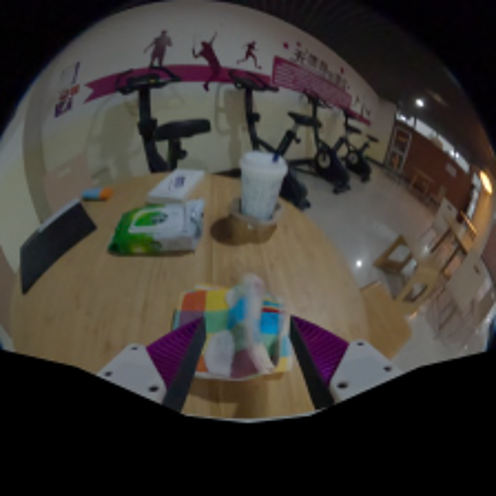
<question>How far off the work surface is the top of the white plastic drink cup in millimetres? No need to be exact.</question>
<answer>152 mm.</answer>
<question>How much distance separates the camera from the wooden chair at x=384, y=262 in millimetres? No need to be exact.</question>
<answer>1432 mm.</answer>
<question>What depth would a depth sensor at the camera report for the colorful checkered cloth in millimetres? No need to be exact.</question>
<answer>222 mm.</answer>
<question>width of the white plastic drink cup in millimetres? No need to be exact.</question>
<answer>70 mm.</answer>
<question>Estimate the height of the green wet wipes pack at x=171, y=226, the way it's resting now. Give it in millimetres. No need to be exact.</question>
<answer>47 mm.</answer>
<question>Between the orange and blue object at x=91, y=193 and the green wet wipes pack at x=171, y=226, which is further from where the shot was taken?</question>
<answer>The orange and blue object.</answer>
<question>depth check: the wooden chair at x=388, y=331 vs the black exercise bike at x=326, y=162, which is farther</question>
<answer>The black exercise bike.</answer>
